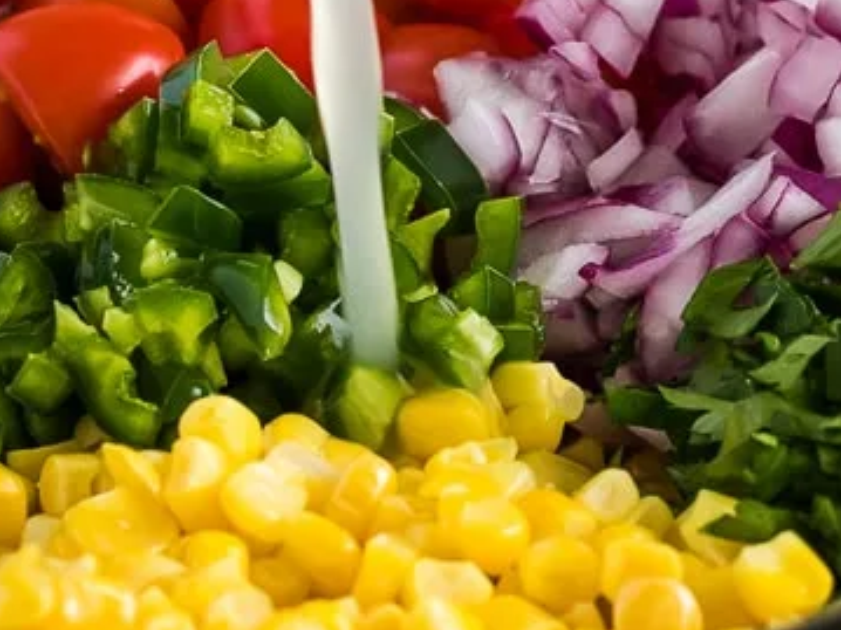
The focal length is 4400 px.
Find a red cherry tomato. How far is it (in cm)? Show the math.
Pixel: (78, 71)
Edge pixels: (1, 85), (181, 50)
Size in the image = sqrt((181 - 1)^2 + (85 - 50)^2) = 183 px
Actual size ≈ 2.3 cm
Depth = focal length * actual size / size in the image = 4400 * 2.3 / 183 = 55.3 cm
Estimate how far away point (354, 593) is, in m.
0.482
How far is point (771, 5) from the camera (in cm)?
54.9
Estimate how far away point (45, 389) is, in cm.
51.1
